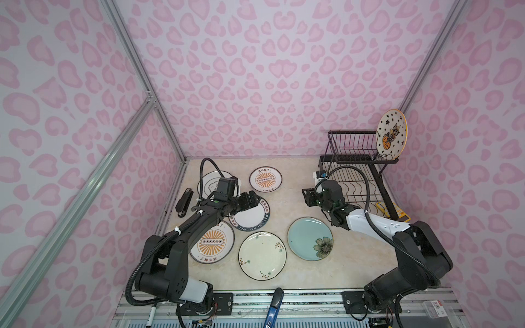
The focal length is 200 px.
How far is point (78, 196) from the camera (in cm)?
58.9
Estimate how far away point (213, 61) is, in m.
0.86
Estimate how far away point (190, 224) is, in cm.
53.3
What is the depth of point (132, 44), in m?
0.79
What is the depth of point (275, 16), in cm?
75.3
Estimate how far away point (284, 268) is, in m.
0.82
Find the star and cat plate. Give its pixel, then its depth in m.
(391, 128), 0.901 m
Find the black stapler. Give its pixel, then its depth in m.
(188, 194), 1.038 m
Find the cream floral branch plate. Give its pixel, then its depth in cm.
(262, 255), 85.6 cm
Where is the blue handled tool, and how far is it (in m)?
(270, 322), 0.679 m
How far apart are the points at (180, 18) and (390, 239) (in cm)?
97.9
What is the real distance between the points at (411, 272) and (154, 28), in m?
1.11
